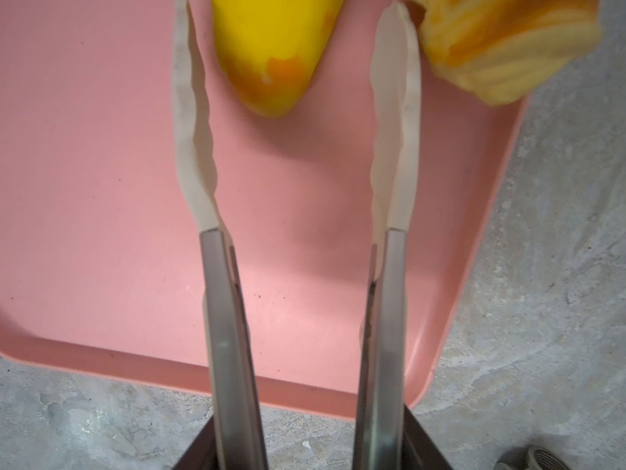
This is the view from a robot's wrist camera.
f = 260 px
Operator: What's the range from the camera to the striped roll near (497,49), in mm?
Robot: 86 millimetres
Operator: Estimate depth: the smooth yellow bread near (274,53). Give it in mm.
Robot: 102 millimetres
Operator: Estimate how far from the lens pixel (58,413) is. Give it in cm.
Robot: 17.3 centimetres
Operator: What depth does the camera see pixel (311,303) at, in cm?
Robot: 15.2 centimetres
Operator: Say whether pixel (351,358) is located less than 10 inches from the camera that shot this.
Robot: yes
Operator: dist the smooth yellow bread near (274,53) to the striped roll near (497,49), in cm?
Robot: 7.4 centimetres
